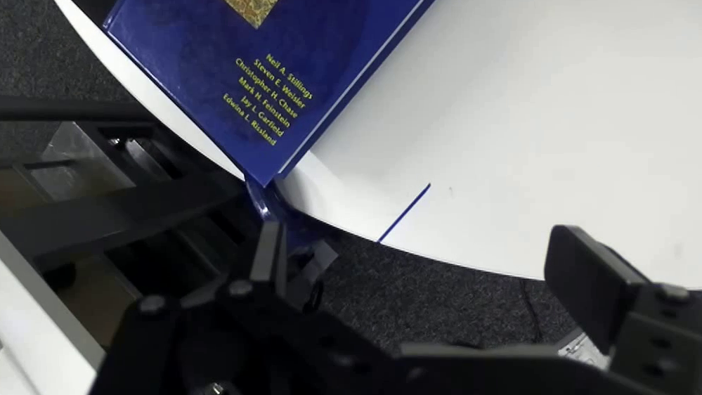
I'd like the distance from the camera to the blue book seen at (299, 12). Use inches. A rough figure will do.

12 inches

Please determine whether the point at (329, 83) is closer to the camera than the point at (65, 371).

yes

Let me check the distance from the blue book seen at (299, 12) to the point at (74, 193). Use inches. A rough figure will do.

30 inches

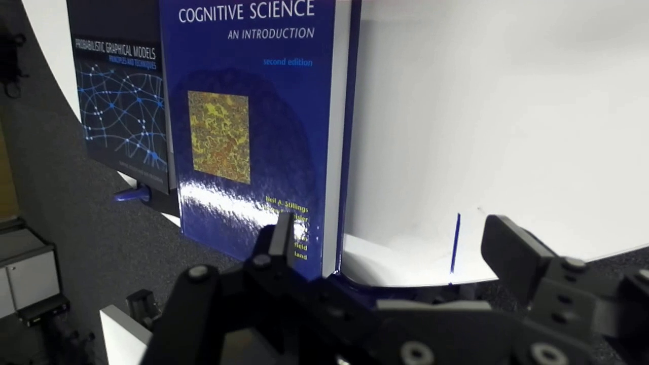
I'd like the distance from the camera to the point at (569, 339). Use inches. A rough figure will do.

3 inches

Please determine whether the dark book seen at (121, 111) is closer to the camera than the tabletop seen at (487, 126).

no

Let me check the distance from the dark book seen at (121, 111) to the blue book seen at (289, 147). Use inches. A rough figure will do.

11 inches

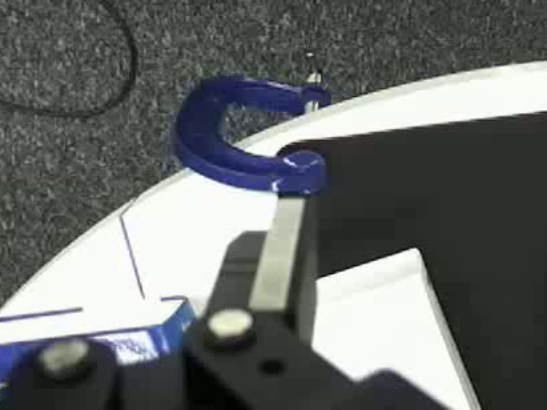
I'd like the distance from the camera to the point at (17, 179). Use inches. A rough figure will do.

56 inches

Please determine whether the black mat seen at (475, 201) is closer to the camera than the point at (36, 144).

yes

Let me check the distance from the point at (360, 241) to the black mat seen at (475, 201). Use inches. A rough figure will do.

3 inches

